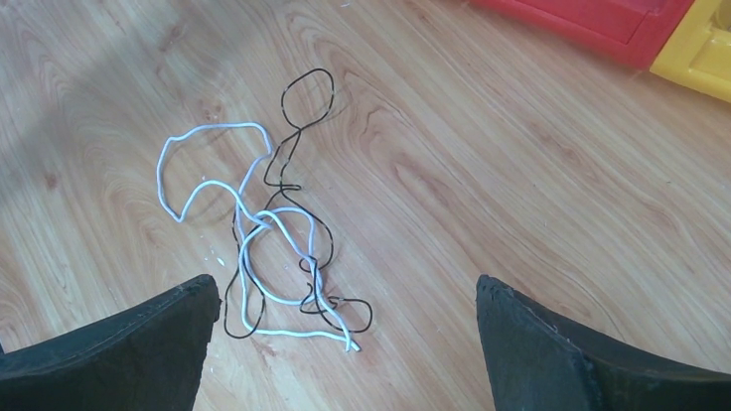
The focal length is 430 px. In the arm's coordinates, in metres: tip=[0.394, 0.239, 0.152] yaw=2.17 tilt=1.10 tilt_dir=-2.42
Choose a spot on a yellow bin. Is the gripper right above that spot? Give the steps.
Yellow bin: pixel (721, 57)
Spot straight below the gripper: (401, 306)
Error right in the image: about 0.175 m
Error up in the image: about 0.120 m
Image right, in the arm's axes = (cos(yaw), sin(yaw)) = (cos(2.17), sin(2.17)) = (-0.564, 0.826)
Image up, in the arm's axes = (-sin(yaw), cos(yaw)) = (-0.826, -0.564)
Move = error right * image right + error up * image up = 0.175 * (-0.564, 0.826) + 0.120 * (-0.826, -0.564) = (-0.198, 0.077) m
Goal = tip + move = (0.394, 0.239) + (-0.198, 0.077) = (0.196, 0.316) m
Length of the move = sqrt((-0.198)^2 + 0.077^2) = 0.212 m
Lined up (within 0.02 m)? 0.212 >= 0.02, so no
